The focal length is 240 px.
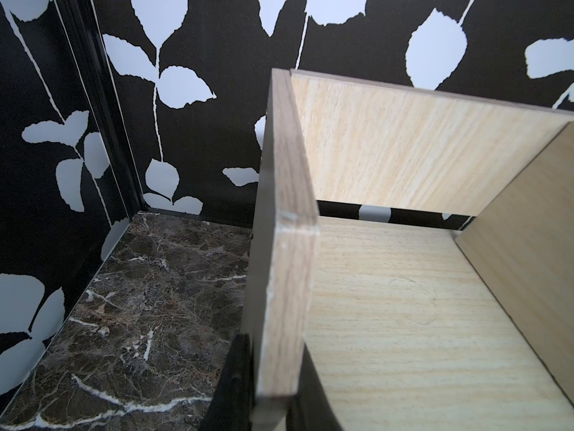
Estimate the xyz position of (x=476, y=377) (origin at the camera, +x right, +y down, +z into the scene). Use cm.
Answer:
(11.3, 9.0, 15.5)

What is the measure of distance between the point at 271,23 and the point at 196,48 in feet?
0.368

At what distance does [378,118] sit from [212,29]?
0.291 metres

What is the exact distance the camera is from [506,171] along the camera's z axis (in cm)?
19.1

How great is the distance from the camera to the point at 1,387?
29.2 cm

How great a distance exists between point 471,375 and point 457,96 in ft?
0.519

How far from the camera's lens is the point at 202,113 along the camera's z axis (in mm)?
394

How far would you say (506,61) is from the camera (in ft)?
1.112

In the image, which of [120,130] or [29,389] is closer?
[29,389]

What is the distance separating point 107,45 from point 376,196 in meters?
0.423

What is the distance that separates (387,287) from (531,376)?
0.090m

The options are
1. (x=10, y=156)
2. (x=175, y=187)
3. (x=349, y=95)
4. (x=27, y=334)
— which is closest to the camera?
(x=349, y=95)

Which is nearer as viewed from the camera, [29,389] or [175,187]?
[29,389]

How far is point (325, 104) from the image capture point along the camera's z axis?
0.146 meters

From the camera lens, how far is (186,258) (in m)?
0.459

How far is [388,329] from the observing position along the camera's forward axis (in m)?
0.167

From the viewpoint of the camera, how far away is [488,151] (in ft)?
0.586

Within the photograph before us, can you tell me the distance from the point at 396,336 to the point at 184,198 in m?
0.475

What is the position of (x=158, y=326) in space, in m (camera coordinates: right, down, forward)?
(-0.203, 0.162, 0.368)

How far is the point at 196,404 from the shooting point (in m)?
0.315

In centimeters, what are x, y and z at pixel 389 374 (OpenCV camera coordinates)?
(5.8, 8.6, 14.6)

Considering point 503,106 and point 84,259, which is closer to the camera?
point 503,106

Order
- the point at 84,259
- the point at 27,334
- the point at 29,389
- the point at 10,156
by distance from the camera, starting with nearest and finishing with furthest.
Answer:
1. the point at 10,156
2. the point at 29,389
3. the point at 27,334
4. the point at 84,259
